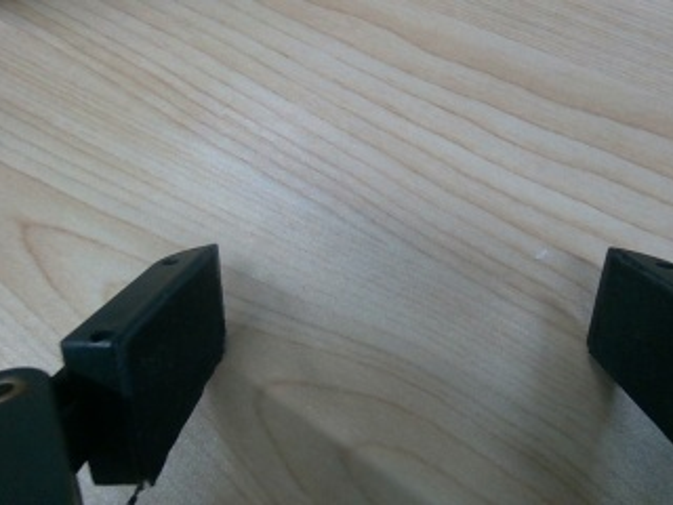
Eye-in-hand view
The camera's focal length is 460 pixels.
Question: depth from camera for point (417, 398)
Report lengths in centimeters. Return JSON.
Answer: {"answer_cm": 9.4}

Question: Can you tell if point (53, 301) is closer to the camera than point (83, 129)? Return JSON.
Answer: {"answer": true}

Question: Tell me the distance from the camera to point (385, 249). Report lengths in centimeters. Return JSON.
Answer: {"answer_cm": 11.1}

